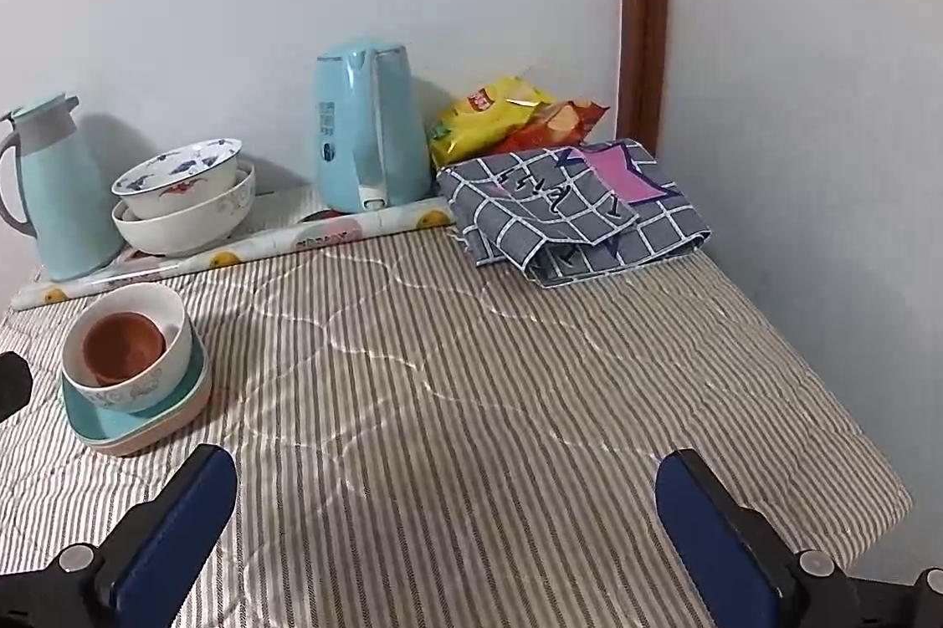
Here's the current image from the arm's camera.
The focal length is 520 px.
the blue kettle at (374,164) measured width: 12.5 centimeters.
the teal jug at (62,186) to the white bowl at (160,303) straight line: 29.6 centimeters.
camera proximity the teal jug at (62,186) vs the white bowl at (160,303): The white bowl.
